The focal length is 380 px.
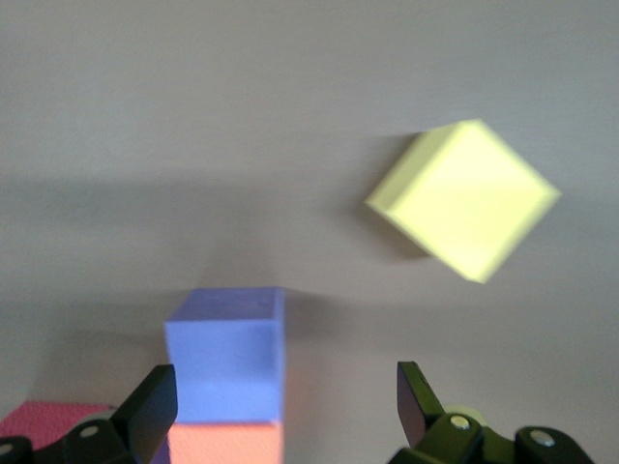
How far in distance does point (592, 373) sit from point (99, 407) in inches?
14.30

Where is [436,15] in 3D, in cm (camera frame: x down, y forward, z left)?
(-13.7, 23.3, -7.9)

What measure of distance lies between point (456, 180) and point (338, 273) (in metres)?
0.10

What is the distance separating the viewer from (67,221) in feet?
0.81

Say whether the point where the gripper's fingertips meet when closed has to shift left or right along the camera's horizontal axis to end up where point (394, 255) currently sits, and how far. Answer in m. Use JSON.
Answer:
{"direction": "right", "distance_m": 0.067}

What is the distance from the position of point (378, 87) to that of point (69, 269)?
23.8 centimetres

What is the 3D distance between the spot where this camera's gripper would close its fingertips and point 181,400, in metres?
0.07

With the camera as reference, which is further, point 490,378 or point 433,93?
point 490,378

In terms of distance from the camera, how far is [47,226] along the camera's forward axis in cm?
24.6

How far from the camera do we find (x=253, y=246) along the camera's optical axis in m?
0.25

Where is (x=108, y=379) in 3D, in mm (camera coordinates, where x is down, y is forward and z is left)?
(104, 264, 144)

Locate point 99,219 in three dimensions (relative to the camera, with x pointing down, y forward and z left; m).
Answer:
(-0.009, 0.246, 0.141)

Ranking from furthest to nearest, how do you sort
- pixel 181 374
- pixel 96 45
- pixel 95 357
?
pixel 95 357, pixel 96 45, pixel 181 374

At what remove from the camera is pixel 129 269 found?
0.827 feet

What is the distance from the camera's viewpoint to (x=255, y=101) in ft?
0.78

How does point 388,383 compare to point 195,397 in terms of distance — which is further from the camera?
point 388,383

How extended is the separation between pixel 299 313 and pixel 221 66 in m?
0.17

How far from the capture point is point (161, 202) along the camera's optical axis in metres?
0.25

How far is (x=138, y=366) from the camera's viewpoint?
0.863 ft

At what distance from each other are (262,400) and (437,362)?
0.14m

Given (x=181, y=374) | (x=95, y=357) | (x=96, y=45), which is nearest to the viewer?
(x=181, y=374)

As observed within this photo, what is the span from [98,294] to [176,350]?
98 millimetres

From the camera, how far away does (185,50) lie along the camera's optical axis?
23.2 cm

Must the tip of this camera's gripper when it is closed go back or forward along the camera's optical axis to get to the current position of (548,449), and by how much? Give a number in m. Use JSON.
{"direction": "back", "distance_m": 0.073}

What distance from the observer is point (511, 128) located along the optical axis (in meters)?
0.25

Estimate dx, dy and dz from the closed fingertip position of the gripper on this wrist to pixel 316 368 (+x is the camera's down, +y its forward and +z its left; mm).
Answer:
(37, 104, -14)

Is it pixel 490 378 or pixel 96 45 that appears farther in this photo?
pixel 490 378
